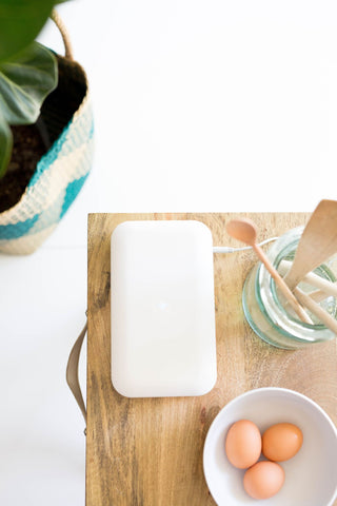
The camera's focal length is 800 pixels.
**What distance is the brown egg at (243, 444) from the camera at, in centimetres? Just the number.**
94

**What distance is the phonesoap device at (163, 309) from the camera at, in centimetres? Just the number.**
98

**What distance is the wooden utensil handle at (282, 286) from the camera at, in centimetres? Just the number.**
88

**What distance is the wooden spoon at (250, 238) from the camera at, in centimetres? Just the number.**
89

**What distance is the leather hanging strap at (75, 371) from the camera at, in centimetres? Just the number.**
117

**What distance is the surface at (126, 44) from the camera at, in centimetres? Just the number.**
165

